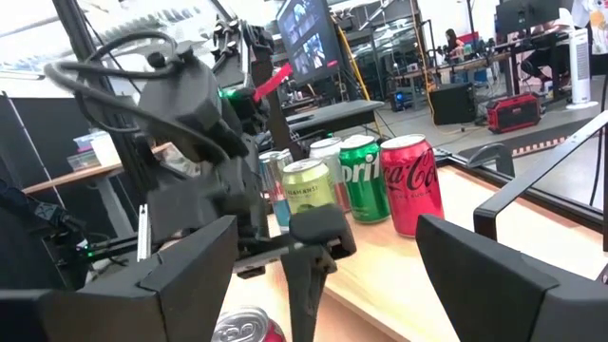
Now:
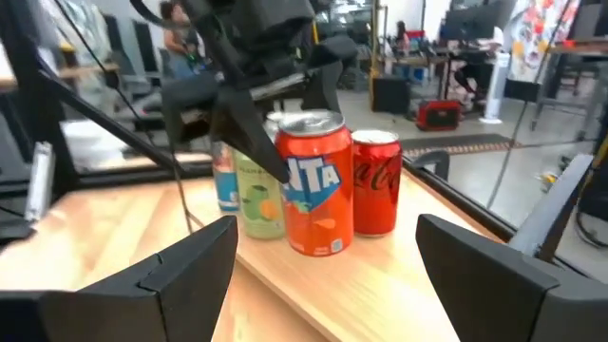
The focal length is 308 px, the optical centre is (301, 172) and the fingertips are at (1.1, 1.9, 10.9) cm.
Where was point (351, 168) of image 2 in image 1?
[384, 174]
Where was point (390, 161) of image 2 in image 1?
[420, 159]
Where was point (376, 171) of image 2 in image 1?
[409, 172]
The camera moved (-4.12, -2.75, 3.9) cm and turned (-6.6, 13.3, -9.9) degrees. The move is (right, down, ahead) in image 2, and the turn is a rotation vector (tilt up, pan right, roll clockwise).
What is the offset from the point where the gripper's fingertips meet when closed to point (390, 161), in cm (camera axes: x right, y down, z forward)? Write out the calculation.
Same point in image 1: (420, 159)
Lens distortion: small
Corrected for the turn = (420, 159) rotated by (6.6, -13.3, 9.9) degrees = (348, 139)
Shift in x = 348 - 390 = -42 px
Pixels from centre = 348 - 301 = 47 px
Depth = (focal length * move right - pixels from centre * move ahead) / shift = (308 * (-4.12) - 47 * 3.9) / (-42) = (-1268.96 - 183.3) / (-42) = -1452.26 / (-42) = 34.6 cm
Right of the camera = (x - centre x) * depth / focal length = (390 - 301) * 34.6 / 308 = 10.0 cm
Down from the camera = (y - centre y) * depth / focal length = (161 - 172) * 34.6 / 308 = -1.2 cm
Offset = (right, down, depth) - fingertips = (10.0, -1.2, 34.6) - (1.1, 1.9, 10.9) = (8.9, -3.1, 23.7) cm
Between the fingers? no
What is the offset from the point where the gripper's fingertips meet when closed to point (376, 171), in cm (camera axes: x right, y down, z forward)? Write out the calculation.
Same point in image 1: (409, 172)
Lens distortion: small
Corrected for the turn = (409, 172) rotated by (6.6, -13.3, 9.9) degrees = (335, 149)
Shift in x = 335 - 376 = -41 px
Pixels from centre = 335 - 301 = 34 px
Depth = (focal length * move right - pixels from centre * move ahead) / shift = (308 * (-4.12) - 34 * 3.9) / (-41) = (-1268.96 - 132.6) / (-41) = -1401.56 / (-41) = 34.2 cm
Right of the camera = (x - centre x) * depth / focal length = (376 - 301) * 34.2 / 308 = 8.3 cm
Down from the camera = (y - centre y) * depth / focal length = (171 - 172) * 34.2 / 308 = -0.1 cm
Offset = (right, down, depth) - fingertips = (8.3, -0.1, 34.2) - (1.1, 1.9, 10.9) = (7.2, -2.0, 23.3) cm
Between the fingers? no
